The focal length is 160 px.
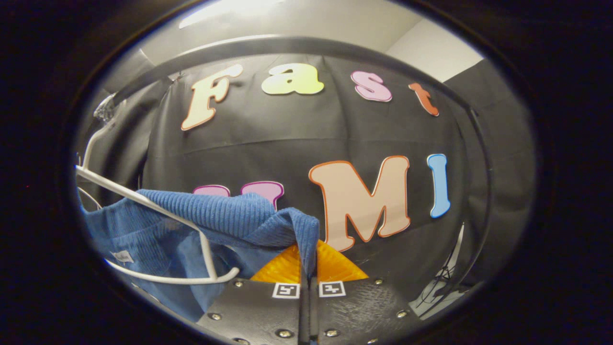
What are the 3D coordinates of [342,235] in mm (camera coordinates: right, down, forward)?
(100, 197, 409)

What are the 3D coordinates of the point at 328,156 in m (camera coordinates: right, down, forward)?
(0.059, -0.064, 0.440)

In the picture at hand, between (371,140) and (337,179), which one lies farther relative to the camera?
(371,140)

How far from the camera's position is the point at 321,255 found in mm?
108

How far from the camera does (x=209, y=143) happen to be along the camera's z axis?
1.356 feet

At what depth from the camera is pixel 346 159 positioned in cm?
44.4

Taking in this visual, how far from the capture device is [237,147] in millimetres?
422

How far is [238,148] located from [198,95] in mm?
388

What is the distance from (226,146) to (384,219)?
0.559 m

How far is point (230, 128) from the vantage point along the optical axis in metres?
0.428

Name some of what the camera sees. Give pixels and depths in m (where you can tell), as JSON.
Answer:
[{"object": "jacket", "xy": [225, 220], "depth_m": 0.117}, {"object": "hanger", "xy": [164, 212]}, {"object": "rail", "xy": [297, 45]}]

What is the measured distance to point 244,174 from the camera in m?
0.415

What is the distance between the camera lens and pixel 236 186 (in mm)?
414

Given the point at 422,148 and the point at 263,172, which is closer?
the point at 263,172

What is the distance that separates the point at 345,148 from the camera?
1.482 feet

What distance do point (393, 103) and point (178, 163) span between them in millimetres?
906

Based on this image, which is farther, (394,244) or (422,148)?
(422,148)

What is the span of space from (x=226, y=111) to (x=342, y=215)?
1.780 feet
